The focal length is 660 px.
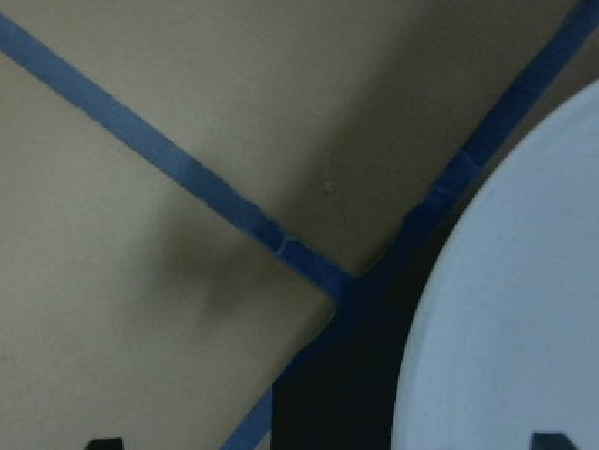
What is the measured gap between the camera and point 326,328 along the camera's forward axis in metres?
0.215

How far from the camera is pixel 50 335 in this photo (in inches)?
8.30

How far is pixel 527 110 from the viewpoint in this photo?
0.679ft

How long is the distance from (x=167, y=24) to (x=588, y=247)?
14.7cm

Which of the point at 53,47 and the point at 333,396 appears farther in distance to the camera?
the point at 333,396

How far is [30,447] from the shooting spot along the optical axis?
217mm

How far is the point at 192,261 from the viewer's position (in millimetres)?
209

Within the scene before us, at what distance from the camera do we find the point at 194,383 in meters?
0.215

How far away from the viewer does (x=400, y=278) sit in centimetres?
21.3

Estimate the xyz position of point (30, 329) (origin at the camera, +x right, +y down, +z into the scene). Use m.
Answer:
(-0.087, 0.034, 0.210)

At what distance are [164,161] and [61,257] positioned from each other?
4.5 cm

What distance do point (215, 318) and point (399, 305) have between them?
59 millimetres

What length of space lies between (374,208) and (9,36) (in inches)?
4.89

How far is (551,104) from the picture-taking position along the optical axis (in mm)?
207

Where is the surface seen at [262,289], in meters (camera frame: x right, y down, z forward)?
(-0.012, 0.021, 0.212)

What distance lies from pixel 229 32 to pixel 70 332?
0.108 metres

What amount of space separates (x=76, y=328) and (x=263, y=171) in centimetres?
7.9

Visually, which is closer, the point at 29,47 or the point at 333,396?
the point at 29,47

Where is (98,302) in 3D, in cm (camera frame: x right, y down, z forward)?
(-6.4, 2.5, 20.9)

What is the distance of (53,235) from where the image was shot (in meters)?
0.206
